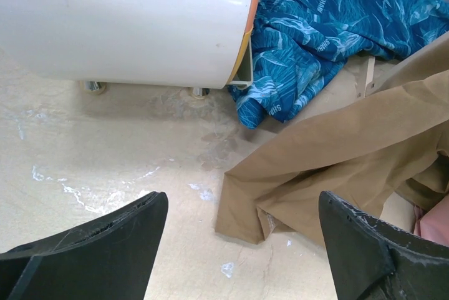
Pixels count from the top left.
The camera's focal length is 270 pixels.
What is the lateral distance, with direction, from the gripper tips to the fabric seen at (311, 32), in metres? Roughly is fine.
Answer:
Right: 0.08 metres.
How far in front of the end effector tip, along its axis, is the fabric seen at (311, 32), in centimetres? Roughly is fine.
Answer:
28 centimetres.
